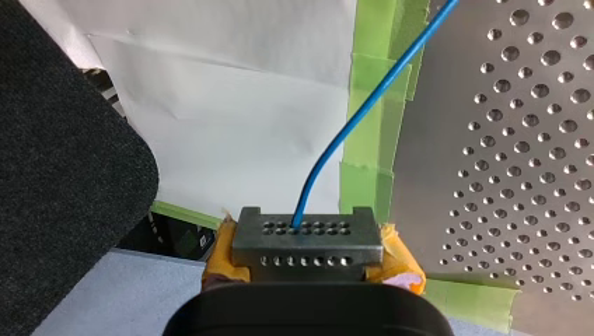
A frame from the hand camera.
How far away does the surface at column 325, row 177 sit from the point where this was shot? Looks like 14.0 inches.
For this image, determine the depth of the surface at column 170, row 297. That's 18.7 inches.
farther from camera: the surface at column 133, row 102 or the surface at column 369, row 48? The surface at column 133, row 102, I'd say.
How much farther from the viewer is the surface at column 426, row 294 than the surface at column 434, row 175? 3.4 inches, approximately.
i need the depth for the surface at column 2, row 244 Close to 14.6 inches.
